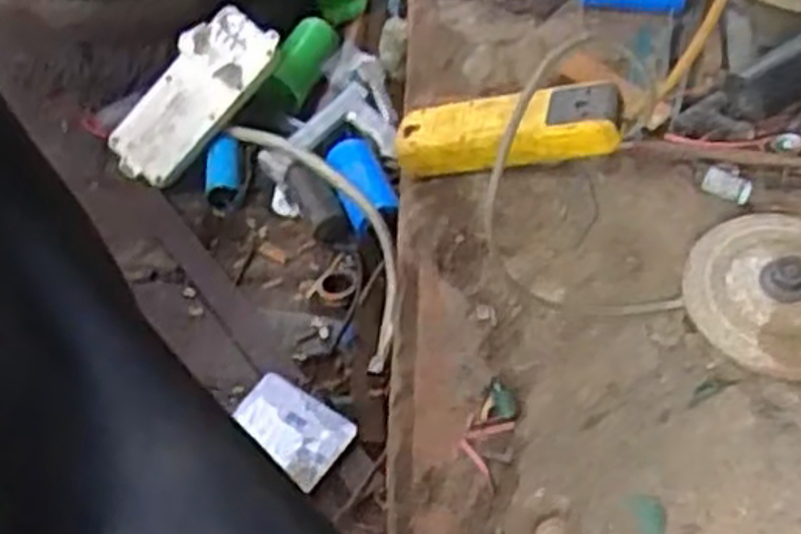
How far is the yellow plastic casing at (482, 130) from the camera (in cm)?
80.6
